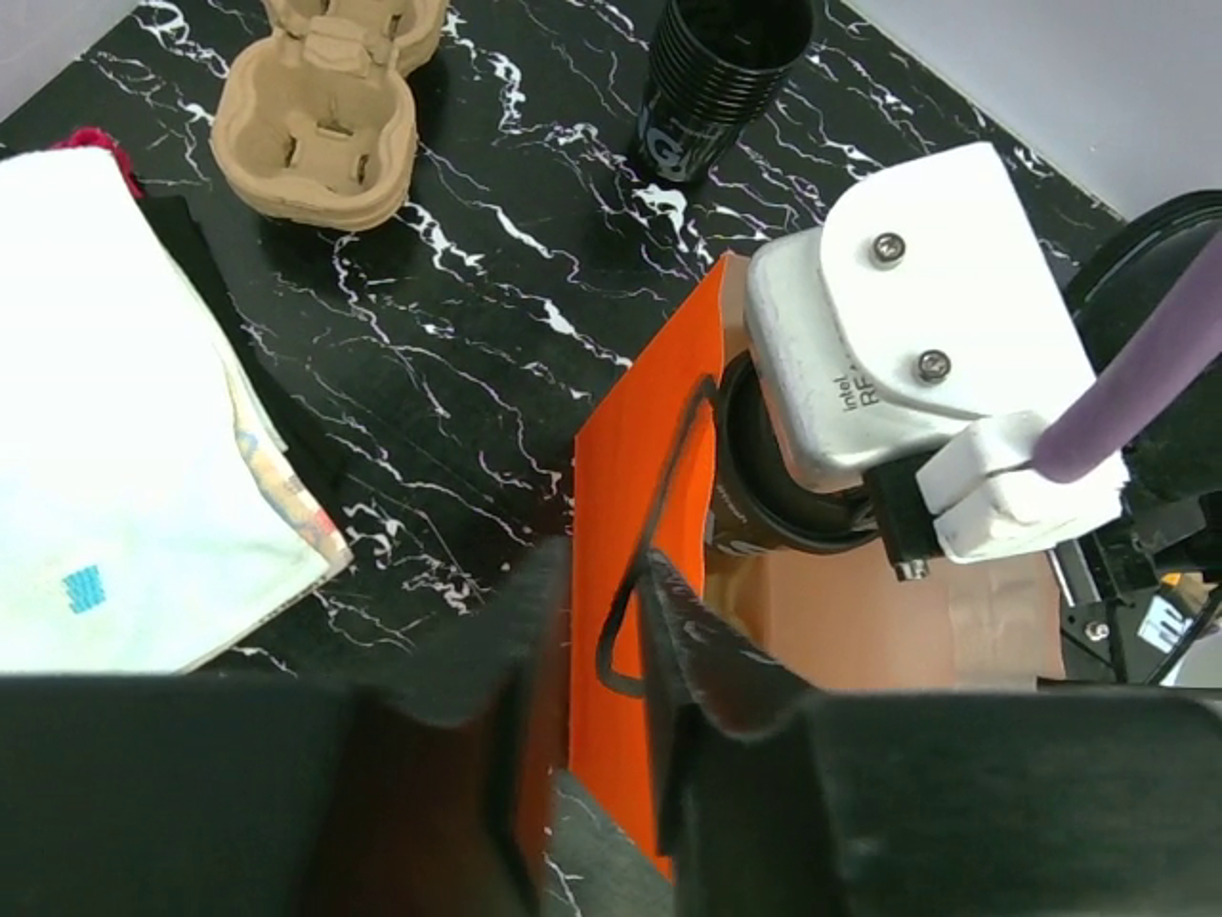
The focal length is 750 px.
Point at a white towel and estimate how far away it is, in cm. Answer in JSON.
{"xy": [146, 553], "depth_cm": 39.6}
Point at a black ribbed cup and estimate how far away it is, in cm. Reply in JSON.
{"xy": [766, 37], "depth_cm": 46.6}
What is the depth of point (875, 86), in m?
0.608
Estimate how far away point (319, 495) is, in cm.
43.7
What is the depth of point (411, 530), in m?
0.461
